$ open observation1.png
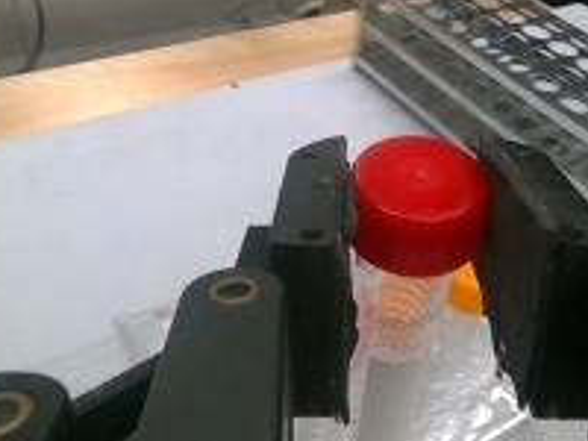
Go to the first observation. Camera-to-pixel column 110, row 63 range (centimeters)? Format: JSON {"result_cm": 50}
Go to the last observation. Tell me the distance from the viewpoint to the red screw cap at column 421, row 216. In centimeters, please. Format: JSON {"result_cm": 10}
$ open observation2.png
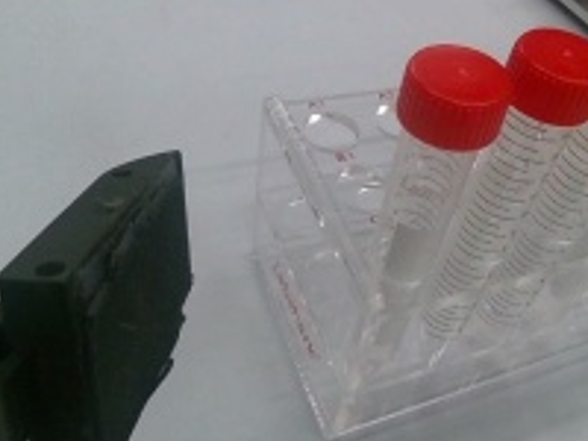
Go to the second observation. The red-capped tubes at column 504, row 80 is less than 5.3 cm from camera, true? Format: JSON {"result": false}
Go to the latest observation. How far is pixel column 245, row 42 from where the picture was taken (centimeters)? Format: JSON {"result_cm": 34}
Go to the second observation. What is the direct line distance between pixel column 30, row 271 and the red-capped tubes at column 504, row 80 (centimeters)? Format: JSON {"result_cm": 9}
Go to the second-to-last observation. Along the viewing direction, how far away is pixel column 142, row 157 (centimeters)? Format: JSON {"result_cm": 39}
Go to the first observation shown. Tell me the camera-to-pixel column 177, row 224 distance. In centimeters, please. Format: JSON {"result_cm": 36}
